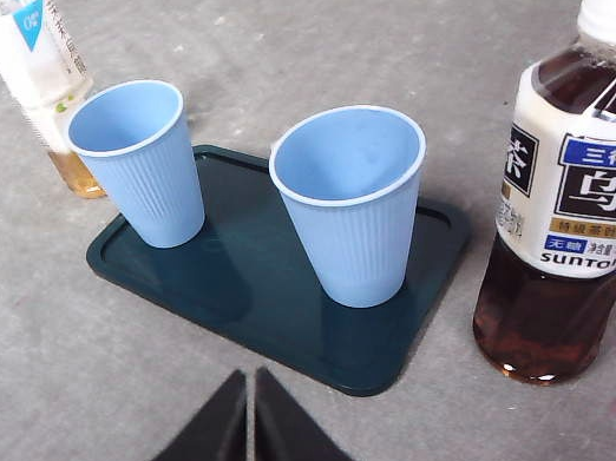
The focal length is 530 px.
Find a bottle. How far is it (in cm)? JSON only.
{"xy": [19, 27], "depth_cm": 37.9}
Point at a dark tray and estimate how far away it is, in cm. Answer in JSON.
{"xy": [242, 278], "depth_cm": 38.9}
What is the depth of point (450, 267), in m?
0.35
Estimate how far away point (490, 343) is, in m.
0.30
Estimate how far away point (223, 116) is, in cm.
53.2
